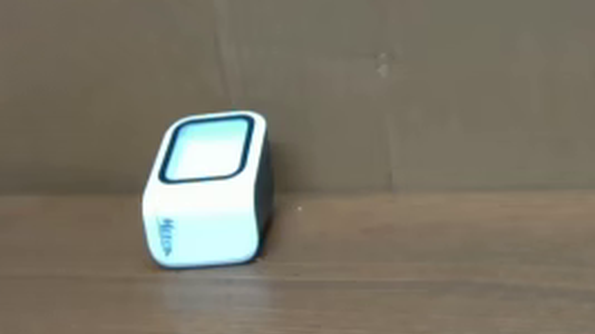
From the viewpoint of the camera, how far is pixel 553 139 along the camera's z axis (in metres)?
0.58

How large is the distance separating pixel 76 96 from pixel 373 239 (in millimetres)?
349

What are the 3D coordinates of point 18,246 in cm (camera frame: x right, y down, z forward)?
(-25.2, 7.3, 67.5)

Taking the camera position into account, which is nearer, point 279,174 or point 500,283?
point 500,283

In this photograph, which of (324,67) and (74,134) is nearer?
(324,67)

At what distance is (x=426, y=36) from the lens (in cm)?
59.0

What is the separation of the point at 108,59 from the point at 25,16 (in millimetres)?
93

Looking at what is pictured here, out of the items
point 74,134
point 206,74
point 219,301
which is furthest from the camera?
point 74,134

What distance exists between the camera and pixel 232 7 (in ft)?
2.11

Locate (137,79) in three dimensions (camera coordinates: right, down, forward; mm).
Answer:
(-151, -83, 707)

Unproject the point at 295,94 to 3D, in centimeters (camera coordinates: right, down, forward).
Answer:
(0.0, -6.4, 65.3)

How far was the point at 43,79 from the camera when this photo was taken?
2.454 feet

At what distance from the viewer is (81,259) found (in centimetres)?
62.7

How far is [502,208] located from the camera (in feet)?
1.94

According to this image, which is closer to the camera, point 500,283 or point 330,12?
point 500,283

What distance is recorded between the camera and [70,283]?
0.58m

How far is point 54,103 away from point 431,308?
46.8 cm

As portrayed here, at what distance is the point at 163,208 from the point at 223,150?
0.233ft

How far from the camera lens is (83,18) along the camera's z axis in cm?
70.3

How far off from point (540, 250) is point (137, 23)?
413 millimetres

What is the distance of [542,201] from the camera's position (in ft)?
1.93

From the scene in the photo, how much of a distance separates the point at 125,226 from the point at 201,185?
0.15m

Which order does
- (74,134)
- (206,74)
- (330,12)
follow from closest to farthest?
1. (330,12)
2. (206,74)
3. (74,134)
